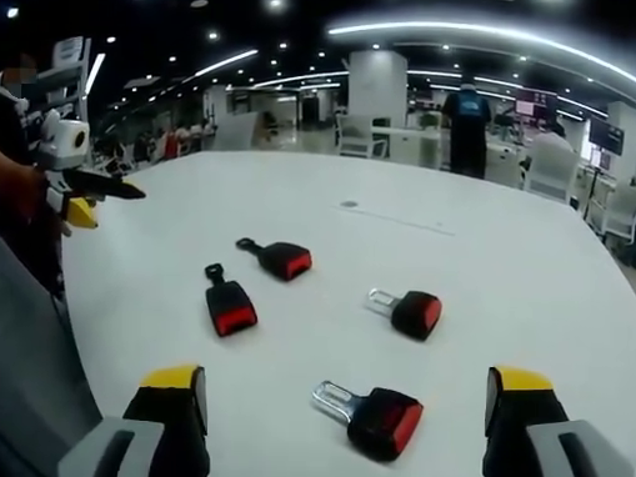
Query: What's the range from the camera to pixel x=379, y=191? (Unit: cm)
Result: 76.0
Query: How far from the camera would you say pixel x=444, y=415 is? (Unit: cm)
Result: 17.2
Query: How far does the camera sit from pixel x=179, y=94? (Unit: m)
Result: 4.843
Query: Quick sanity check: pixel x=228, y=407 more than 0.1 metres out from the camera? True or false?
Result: true
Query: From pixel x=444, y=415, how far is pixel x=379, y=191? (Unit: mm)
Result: 660
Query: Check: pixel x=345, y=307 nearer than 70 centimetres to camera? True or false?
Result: true
